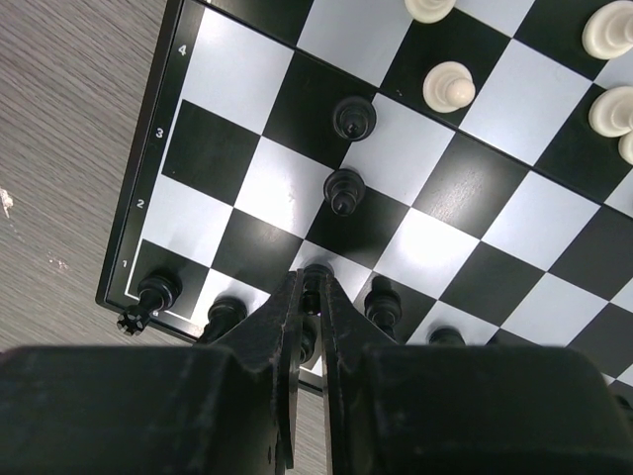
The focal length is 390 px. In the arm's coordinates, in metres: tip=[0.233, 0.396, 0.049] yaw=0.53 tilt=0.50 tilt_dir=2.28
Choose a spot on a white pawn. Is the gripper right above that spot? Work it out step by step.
White pawn: pixel (449, 91)
Going straight down, the gripper lands at: (311, 279)
Offset right in the image ≈ 0.042 m
Offset up in the image ≈ 0.069 m
Image right, in the arm's axes = (cos(yaw), sin(yaw)) = (cos(0.53), sin(0.53)) = (0.863, 0.506)
Image up, in the arm's axes = (-sin(yaw), cos(yaw)) = (-0.506, 0.863)
Move = offset right · image right + offset up · image up = 0.042 · (0.863, 0.506) + 0.069 · (-0.506, 0.863) = (0.001, 0.081) m
Goal = tip + move = (0.233, 0.396) + (0.001, 0.081) = (0.234, 0.477) m
Length of the move = √(0.001² + 0.081²) = 0.081 m
Lined up (within 0.02 m)? 0.081 ≥ 0.02, so no
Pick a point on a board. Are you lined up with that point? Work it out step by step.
Board: pixel (493, 217)
Going straight down, the gripper lands at: (311, 279)
Offset right in the image ≈ 0.069 m
Offset up in the image ≈ 0.025 m
Image right, in the arm's axes = (cos(yaw), sin(yaw)) = (cos(0.53), sin(0.53)) = (0.863, 0.506)
Image up, in the arm's axes = (-sin(yaw), cos(yaw)) = (-0.506, 0.863)
Move = offset right · image right + offset up · image up = 0.069 · (0.863, 0.506) + 0.025 · (-0.506, 0.863) = (0.047, 0.056) m
Goal = tip + move = (0.233, 0.396) + (0.047, 0.056) = (0.280, 0.452) m
Length of the move = √(0.047² + 0.056²) = 0.073 m
Lined up (within 0.02 m)? 0.073 ≥ 0.02, so no
